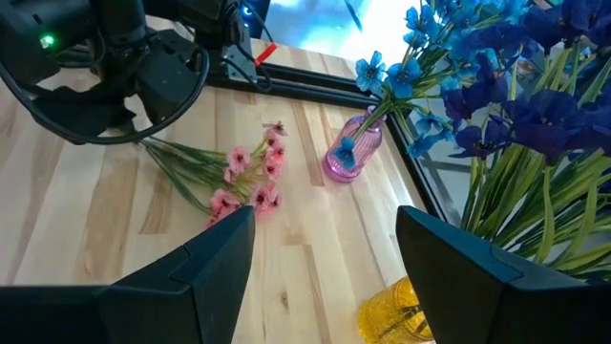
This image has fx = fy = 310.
the yellow vase at (393, 324) fingertip range (meters): 0.272
the purple flower at (480, 147) relative to gripper (meters): right: 0.096, then up: 0.002, then forward: 0.083
the pink vase at (368, 142) lateral displacement from the jaws (meters): right: 0.082
the pink flower at (277, 128) offset from the gripper tips along pointing direction (meters): 0.401
forward distance from the fingertips along the approach axis to the pink vase at (368, 142) (meters): 0.339
